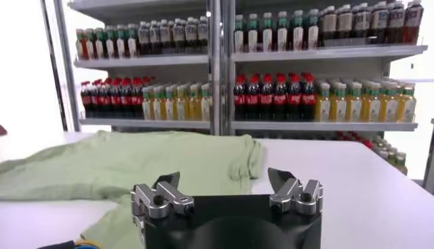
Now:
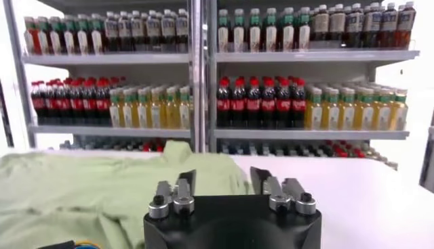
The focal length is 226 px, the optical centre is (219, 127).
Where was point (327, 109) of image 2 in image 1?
[335, 102]
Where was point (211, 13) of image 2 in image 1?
[230, 18]
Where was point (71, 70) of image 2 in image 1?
[110, 72]
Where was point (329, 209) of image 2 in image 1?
[301, 170]
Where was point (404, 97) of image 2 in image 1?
[411, 90]
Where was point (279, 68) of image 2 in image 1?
[293, 65]
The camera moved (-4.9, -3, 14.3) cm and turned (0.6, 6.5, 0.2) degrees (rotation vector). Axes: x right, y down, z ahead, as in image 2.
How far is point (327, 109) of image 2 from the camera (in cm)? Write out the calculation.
Same point in image 1: (335, 102)
Lens distortion: small
Without the rotation = (335, 102) rotated by (-0.6, -6.5, -0.2) degrees = (304, 105)
Disparity in x = 304 - 327 = -23 px
Pixels from centre = 304 - 219 = 85 px
Depth = (focal length × move right - pixels from centre × move ahead) / disparity = (226 × (-4.9) - 85 × 14.3) / (-23) = (-1107.4 - 1215.5) / (-23) = -2322.9 / (-23) = 101.0 cm
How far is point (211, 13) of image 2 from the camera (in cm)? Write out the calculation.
Same point in image 1: (230, 18)
Lens distortion: small
Without the rotation = (230, 18) rotated by (-0.6, -6.5, -0.2) degrees = (204, 21)
Disparity in y = 21 - 13 = 8 px, too small to triangulate
Estimated depth ≈ 98.4 cm
